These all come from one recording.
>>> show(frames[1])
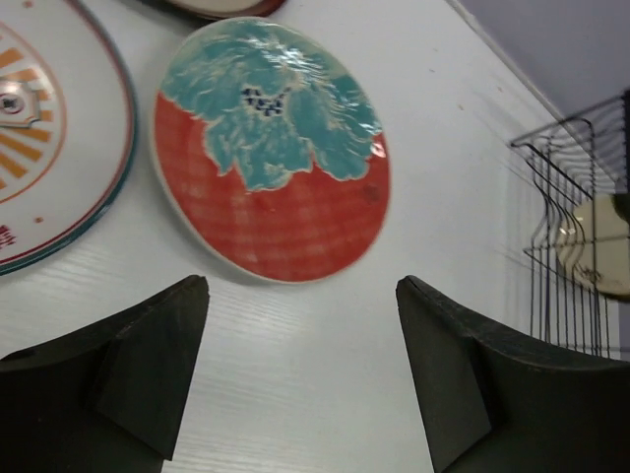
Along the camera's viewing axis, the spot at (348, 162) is 353 mm out.
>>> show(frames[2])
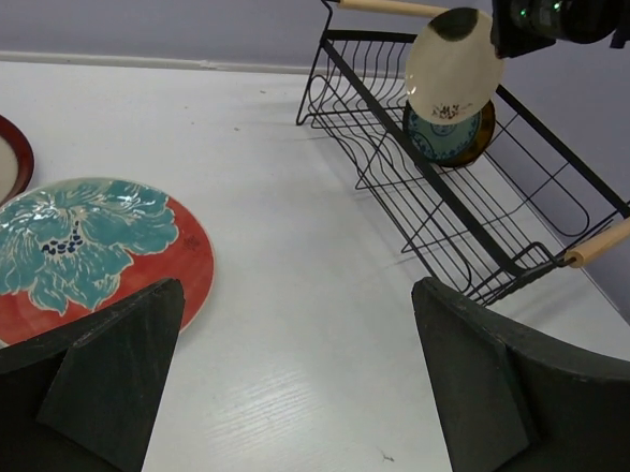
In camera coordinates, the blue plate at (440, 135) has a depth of 706 mm.
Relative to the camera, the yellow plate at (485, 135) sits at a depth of 690 mm.
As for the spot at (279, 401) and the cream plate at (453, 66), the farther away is the cream plate at (453, 66).
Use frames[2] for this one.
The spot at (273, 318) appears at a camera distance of 458 mm.
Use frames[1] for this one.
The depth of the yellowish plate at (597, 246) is 570 mm.
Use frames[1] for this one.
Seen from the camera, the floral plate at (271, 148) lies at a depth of 312 mm.
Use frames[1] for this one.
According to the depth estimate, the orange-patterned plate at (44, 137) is 226 mm from the camera.
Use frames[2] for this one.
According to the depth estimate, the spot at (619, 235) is 443 mm from the camera.
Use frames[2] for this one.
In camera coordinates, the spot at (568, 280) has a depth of 694 mm.
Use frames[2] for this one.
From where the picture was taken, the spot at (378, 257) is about 572 mm away.
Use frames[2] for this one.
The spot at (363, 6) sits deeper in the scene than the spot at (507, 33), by 165 mm.
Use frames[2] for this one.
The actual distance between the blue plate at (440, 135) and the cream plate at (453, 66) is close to 157 mm.
